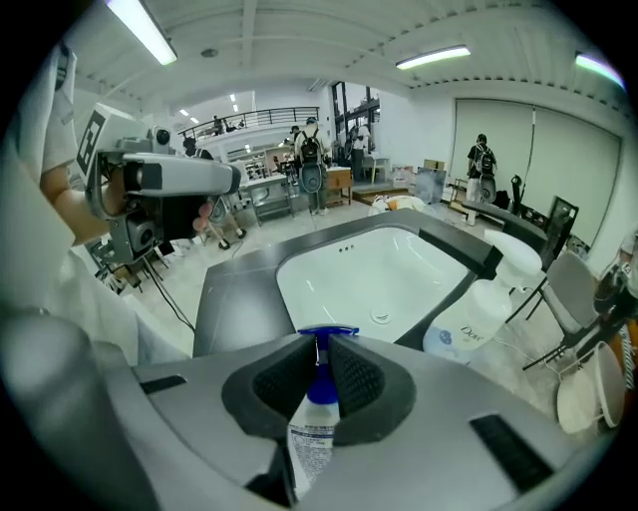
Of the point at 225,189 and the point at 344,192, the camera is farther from the point at 344,192.
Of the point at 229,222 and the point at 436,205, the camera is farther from the point at 436,205.
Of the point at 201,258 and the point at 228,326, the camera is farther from the point at 201,258.
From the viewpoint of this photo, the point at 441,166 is 2.8m away.
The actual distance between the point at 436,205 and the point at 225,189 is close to 4.2m.
